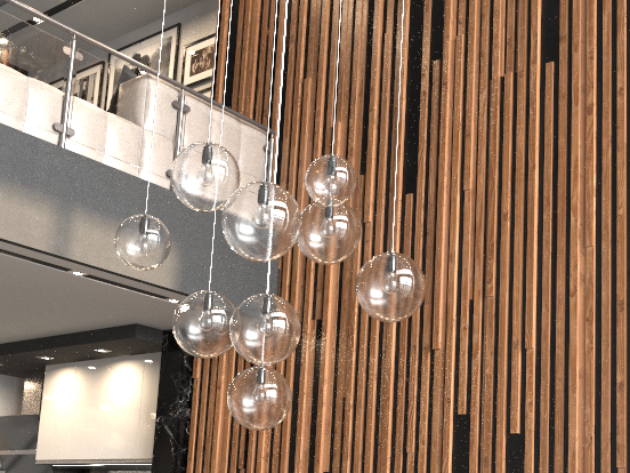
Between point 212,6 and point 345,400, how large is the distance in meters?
4.14

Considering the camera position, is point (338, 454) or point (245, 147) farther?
point (245, 147)

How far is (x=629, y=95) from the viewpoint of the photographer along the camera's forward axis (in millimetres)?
5408

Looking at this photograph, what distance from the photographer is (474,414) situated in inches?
215

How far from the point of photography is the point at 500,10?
610 centimetres

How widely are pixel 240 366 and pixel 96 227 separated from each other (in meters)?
1.62

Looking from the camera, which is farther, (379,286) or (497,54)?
(497,54)

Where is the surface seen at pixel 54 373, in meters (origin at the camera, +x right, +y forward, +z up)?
(-2.18, 8.27, -1.14)

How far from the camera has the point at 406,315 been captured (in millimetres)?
3360

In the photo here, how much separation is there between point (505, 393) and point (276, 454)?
1.69m

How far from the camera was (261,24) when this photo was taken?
7547 millimetres

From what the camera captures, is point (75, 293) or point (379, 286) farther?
point (75, 293)

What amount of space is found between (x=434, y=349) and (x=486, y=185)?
0.99 m

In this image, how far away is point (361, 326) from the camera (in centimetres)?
614

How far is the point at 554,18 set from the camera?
231 inches

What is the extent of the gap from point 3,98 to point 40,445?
3.73 metres

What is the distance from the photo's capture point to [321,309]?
641 centimetres

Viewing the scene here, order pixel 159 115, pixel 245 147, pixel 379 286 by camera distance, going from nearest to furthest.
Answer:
pixel 379 286 < pixel 159 115 < pixel 245 147

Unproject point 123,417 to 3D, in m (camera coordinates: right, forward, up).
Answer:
(-1.46, 7.53, -1.38)

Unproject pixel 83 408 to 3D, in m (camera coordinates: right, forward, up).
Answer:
(-1.85, 7.89, -1.38)

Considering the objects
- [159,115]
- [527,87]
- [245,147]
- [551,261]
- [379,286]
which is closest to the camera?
[379,286]

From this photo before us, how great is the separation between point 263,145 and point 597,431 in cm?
309

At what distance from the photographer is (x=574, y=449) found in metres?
5.01
